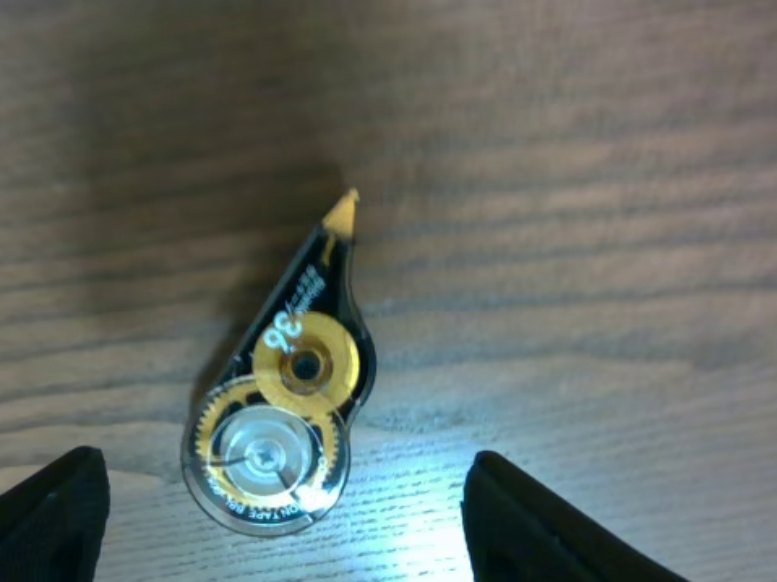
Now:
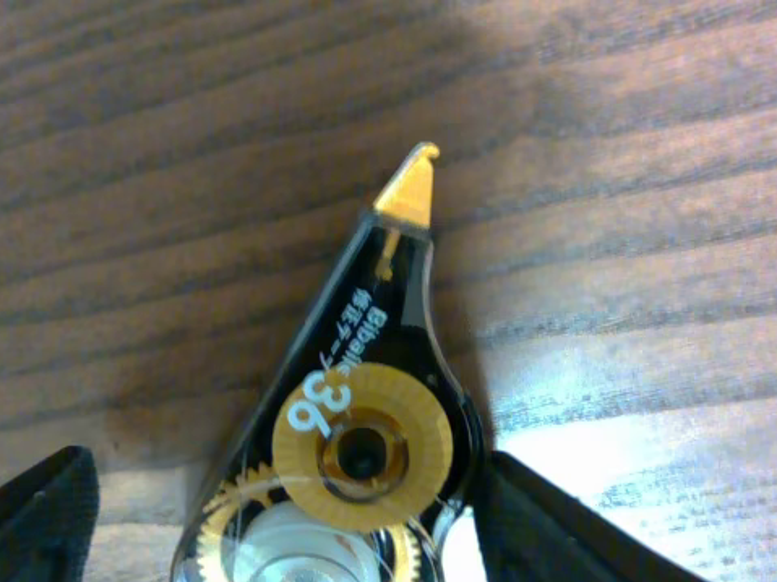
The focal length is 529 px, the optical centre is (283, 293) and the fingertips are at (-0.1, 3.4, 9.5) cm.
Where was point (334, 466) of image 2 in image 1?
[289, 371]
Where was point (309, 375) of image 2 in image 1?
[278, 314]
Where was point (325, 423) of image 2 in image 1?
[285, 344]
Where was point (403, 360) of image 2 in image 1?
[332, 310]
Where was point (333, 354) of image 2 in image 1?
[293, 302]
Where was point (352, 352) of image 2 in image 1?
[304, 302]
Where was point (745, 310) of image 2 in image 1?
[532, 304]
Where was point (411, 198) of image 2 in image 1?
[342, 220]
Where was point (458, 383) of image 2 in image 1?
[363, 328]
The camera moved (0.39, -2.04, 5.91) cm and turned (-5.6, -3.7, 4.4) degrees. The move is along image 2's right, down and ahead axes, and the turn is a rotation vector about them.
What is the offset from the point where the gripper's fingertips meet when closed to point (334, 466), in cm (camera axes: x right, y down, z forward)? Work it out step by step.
In image 1: (289, 371)
Lens distortion: small
Without the rotation = (289, 371) rotated by (5.6, 3.7, -4.4) degrees = (327, 317)
Shift in y = 317 - 466 = -149 px
Pixels from centre = 317 - 293 = 24 px
Depth = (focal length * move down - pixels from centre * move ahead) / shift = (529 * (-2.04) - 24 * 5.91) / (-149) = (-1079.16 - 141.84) / (-149) = -1221 / (-149) = 8.2 cm
Right of the camera = (x - centre x) * depth / focal length = (334 - 283) * 8.2 / 529 = 0.8 cm
Down from the camera = (y - centre y) * depth / focal length = (466 - 293) * 8.2 / 529 = 2.7 cm
Offset = (right, down, depth) - fingertips = (0.8, 2.7, 8.2) - (-0.1, 3.4, 9.5) = (0.9, -0.7, -1.3) cm
Would closing now pinch that exact spot? maybe
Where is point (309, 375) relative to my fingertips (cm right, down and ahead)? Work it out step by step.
In image 1: (278, 314)
Lens distortion: small
Without the rotation = (278, 314) rotated by (5.6, 3.7, -4.4) degrees = (312, 261)
Shift in y = 261 - 375 = -114 px
Pixels from centre = 261 - 293 = -32 px
Depth = (focal length * move down - pixels from centre * move ahead) / shift = (529 * (-2.04) - (-32) * 5.91) / (-114) = (-1079.16 - (-189.12)) / (-114) = -890.04 / (-114) = 7.8 cm
Right of the camera = (x - centre x) * depth / focal length = (309 - 283) * 7.8 / 529 = 0.4 cm
Down from the camera = (y - centre y) * depth / focal length = (375 - 293) * 7.8 / 529 = 1.2 cm
Offset = (right, down, depth) - fingertips = (0.4, 1.2, 7.8) - (-0.1, 3.4, 9.5) = (0.5, -2.2, -1.7) cm
Would closing now pinch that exact spot? no
